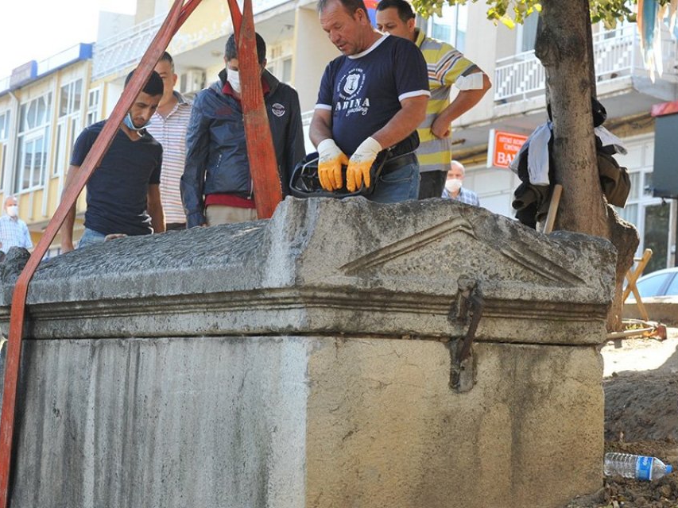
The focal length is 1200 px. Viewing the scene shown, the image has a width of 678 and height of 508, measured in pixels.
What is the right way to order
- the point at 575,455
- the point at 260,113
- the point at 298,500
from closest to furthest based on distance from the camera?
the point at 298,500 → the point at 575,455 → the point at 260,113

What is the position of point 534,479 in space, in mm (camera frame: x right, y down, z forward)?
(547, 634, 3405)

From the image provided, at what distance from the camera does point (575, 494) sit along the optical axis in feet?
11.5

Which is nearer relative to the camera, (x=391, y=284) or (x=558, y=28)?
(x=391, y=284)

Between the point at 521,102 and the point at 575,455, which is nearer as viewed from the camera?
the point at 575,455

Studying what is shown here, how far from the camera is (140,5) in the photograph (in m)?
34.8

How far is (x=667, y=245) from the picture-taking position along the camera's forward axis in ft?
65.2

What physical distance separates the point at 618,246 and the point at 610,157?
1.11 metres

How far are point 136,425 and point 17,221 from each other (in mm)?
12377

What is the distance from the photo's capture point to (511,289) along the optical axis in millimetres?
3272

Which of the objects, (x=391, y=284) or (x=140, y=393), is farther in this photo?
(x=140, y=393)

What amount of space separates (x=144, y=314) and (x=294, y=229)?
831 mm

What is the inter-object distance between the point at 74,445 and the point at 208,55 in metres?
24.7

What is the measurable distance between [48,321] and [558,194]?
11.5 feet

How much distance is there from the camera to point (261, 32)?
25560mm

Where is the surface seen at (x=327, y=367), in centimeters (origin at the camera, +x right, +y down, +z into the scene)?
(-3, 28, 296)

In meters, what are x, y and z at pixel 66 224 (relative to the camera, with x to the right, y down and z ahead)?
(-1.43, -0.16, 6.26)

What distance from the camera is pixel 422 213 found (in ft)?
10.2

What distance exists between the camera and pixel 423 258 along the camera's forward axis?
3.12 m

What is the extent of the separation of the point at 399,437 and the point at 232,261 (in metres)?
0.63

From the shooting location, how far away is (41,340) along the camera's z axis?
420 centimetres

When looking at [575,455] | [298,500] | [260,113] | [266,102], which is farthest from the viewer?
[266,102]

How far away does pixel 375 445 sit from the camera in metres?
3.07
